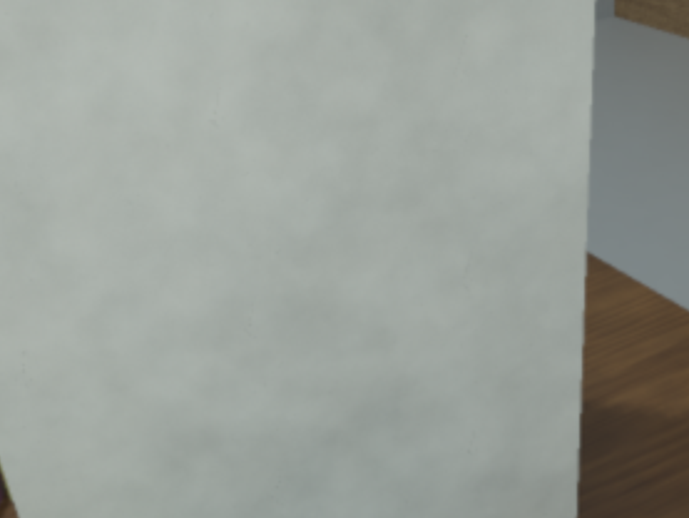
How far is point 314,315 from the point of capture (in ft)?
1.408

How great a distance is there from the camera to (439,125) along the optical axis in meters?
0.400

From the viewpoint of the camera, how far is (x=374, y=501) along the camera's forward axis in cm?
49.6

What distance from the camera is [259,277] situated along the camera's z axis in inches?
16.20

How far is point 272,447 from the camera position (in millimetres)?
460

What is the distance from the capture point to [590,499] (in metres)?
0.676

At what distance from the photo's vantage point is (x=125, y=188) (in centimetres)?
37.3

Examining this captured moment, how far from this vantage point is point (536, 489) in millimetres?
524

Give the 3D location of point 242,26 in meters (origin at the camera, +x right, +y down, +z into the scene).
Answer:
(-0.040, -0.090, 0.355)

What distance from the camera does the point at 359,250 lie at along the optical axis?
0.419m
